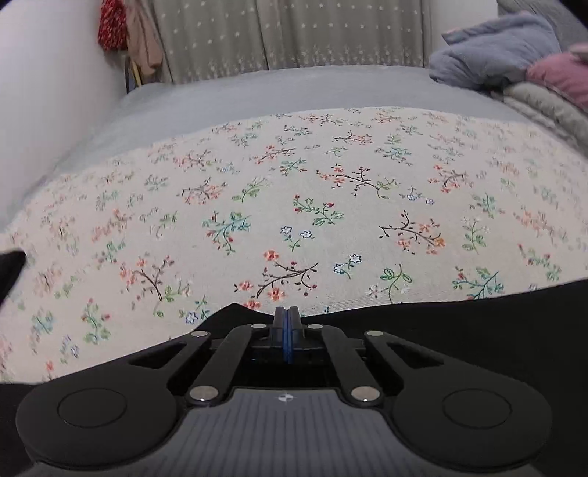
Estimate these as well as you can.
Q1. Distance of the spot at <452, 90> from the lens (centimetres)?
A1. Roughly 60.4 cm.

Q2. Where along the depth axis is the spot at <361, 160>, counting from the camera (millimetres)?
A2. The spot at <361, 160> sits about 279 mm away.

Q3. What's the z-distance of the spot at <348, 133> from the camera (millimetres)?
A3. Roughly 337 mm from the viewpoint.

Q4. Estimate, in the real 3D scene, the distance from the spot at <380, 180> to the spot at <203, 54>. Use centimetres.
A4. ~202.6 cm

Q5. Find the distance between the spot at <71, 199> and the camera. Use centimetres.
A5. About 33.0 cm from the camera.

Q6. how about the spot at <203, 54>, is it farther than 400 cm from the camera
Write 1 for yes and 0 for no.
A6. 0

